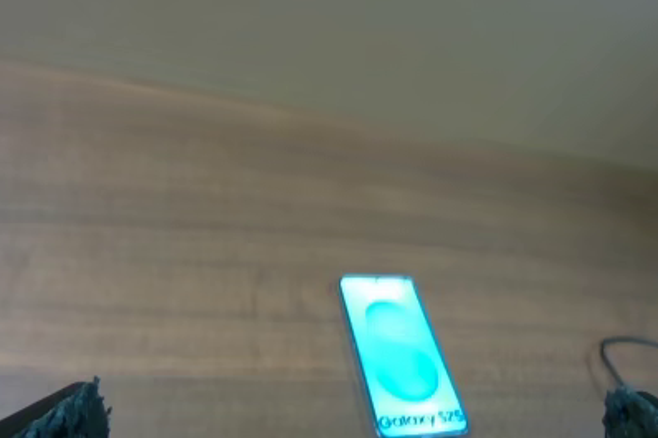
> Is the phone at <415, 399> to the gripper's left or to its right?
right
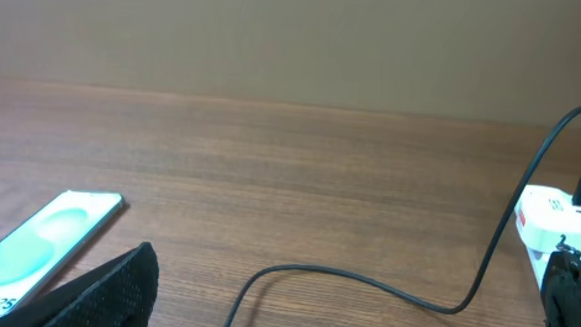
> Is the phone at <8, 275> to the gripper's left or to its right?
left
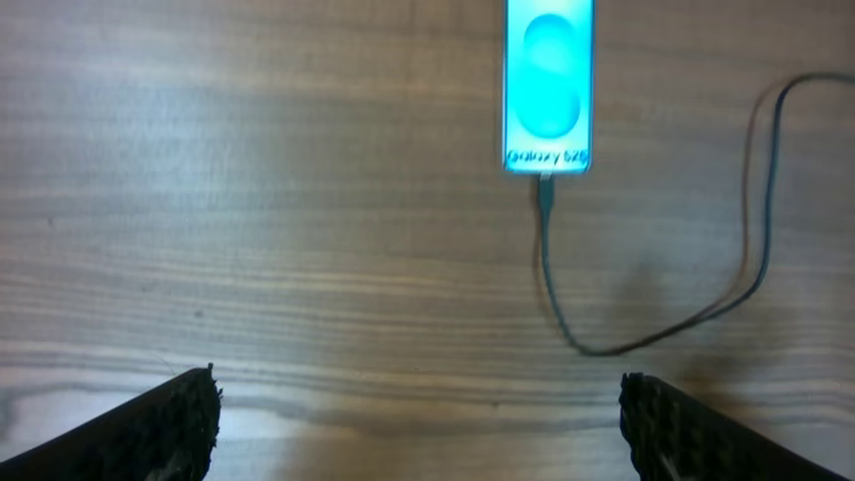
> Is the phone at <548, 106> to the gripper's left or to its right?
right
